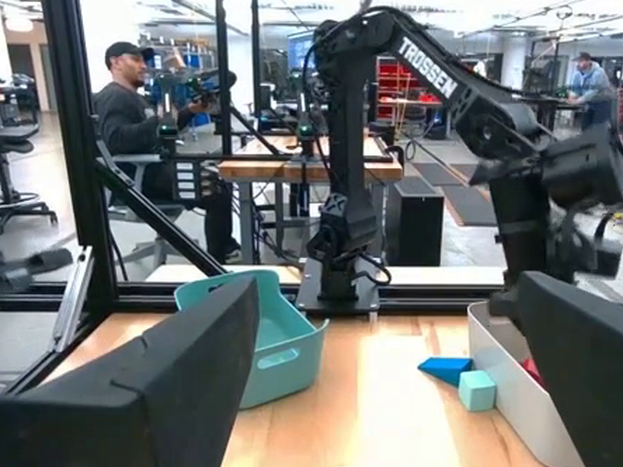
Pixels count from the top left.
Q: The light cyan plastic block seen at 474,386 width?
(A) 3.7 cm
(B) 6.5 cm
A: A
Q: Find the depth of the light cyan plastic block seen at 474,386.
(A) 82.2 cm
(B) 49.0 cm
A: B
